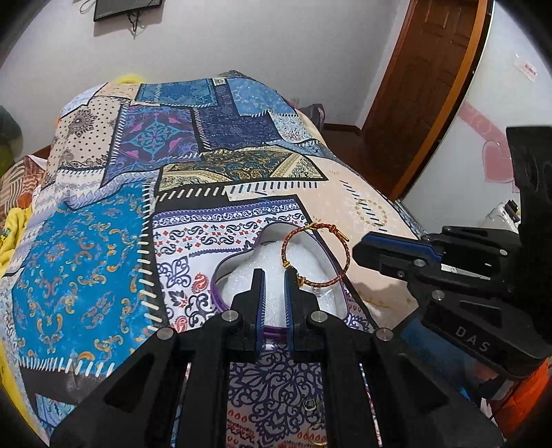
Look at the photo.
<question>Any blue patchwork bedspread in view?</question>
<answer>Yes</answer>
